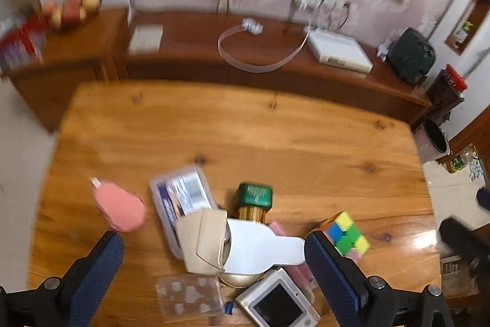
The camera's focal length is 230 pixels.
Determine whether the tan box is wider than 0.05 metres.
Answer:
No
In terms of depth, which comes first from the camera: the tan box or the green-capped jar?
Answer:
tan box
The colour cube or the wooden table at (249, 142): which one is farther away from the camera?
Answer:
wooden table
